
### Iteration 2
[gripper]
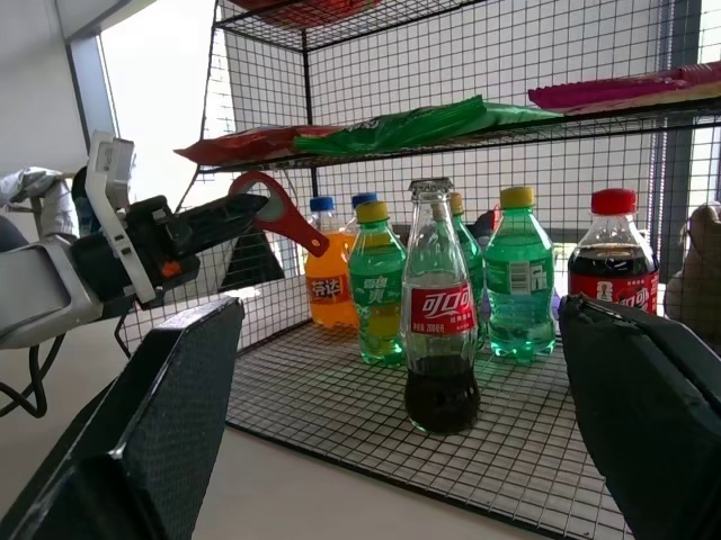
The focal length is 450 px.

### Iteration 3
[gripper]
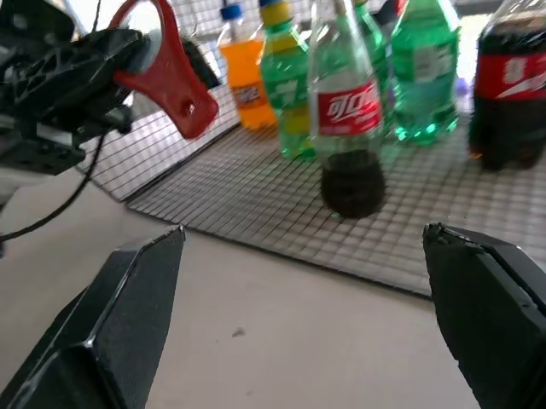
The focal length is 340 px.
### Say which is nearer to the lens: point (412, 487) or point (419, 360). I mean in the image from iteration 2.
Point (412, 487) is closer to the camera.

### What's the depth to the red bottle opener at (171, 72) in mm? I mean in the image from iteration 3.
Around 159 mm.

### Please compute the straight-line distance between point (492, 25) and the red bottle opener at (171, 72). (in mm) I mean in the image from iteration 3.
It's about 235 mm.

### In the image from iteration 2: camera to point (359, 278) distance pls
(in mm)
410 mm from the camera.

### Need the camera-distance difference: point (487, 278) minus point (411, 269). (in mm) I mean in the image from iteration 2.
About 90 mm further away.

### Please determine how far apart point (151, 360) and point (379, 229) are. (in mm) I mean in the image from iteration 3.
Approximately 220 mm.

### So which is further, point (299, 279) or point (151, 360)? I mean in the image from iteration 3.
The more distant is point (299, 279).

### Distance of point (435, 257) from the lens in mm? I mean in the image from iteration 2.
305 mm or so.

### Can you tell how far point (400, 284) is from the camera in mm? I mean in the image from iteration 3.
About 216 mm.

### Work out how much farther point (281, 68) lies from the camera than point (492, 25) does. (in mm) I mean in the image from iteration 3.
It's 86 mm deeper.

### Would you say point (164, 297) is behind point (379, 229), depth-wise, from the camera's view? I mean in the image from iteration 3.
No.

